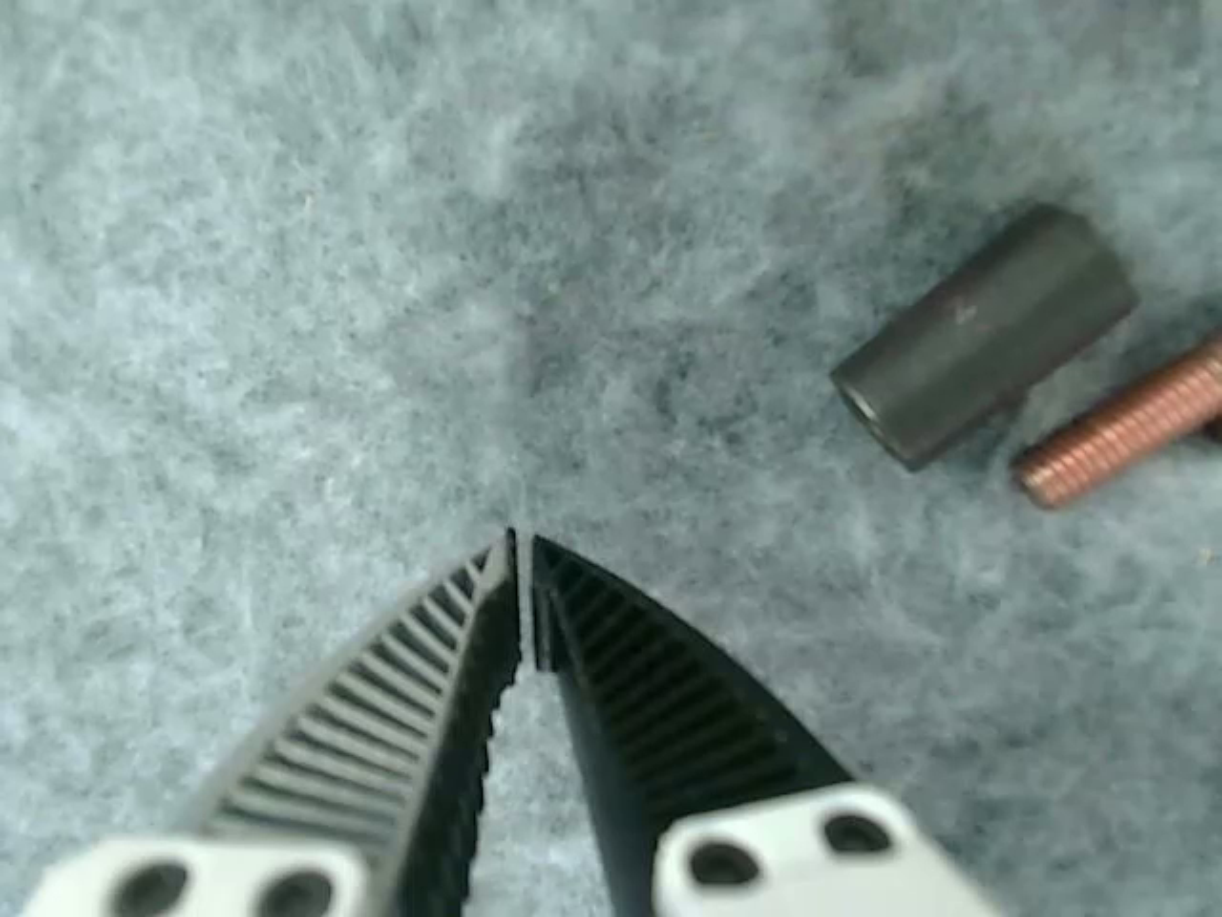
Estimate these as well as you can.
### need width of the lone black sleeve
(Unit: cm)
1.7 centimetres

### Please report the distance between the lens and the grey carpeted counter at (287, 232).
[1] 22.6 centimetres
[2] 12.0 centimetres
2

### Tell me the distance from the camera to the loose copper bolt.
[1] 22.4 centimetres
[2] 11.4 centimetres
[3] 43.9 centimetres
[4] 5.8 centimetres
2

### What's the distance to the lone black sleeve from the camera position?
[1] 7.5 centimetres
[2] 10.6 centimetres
2

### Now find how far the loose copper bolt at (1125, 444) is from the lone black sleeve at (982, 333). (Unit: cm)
2.7 centimetres

